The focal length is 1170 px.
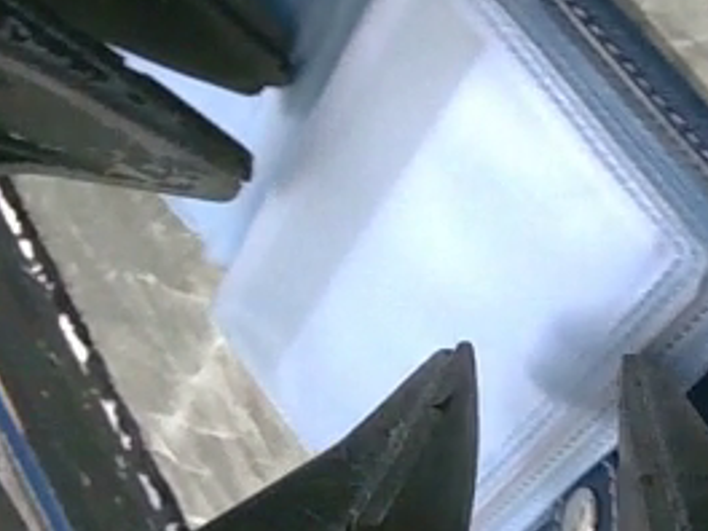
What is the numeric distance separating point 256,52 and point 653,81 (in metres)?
0.064

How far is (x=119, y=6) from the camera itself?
0.583ft

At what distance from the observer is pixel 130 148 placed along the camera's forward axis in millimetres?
168

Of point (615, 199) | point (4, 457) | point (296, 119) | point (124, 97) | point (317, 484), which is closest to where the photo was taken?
point (317, 484)

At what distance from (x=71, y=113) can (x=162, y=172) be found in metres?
0.016

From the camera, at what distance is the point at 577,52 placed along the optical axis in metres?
0.142

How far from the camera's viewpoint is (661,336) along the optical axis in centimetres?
14.4

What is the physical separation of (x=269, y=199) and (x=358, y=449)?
0.090m

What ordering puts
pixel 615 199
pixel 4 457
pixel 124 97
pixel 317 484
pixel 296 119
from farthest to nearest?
pixel 4 457
pixel 296 119
pixel 124 97
pixel 615 199
pixel 317 484

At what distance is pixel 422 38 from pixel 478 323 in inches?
1.58

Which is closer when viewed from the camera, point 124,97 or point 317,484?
point 317,484

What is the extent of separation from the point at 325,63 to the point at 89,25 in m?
0.037

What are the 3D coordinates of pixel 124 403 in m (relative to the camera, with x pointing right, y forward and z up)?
(-0.052, 0.292, -0.032)

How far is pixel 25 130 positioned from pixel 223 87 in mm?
31

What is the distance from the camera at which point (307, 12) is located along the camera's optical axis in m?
0.172

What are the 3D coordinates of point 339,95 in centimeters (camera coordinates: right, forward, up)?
(-0.2, 17.1, 2.5)

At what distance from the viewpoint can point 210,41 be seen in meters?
0.178

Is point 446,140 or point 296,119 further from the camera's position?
point 296,119

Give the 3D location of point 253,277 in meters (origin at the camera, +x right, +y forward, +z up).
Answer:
(-0.016, 0.198, -0.002)

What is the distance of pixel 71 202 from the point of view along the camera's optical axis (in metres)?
0.275

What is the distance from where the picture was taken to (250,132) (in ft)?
0.628

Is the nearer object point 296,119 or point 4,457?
point 296,119

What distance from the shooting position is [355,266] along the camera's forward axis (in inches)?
7.08
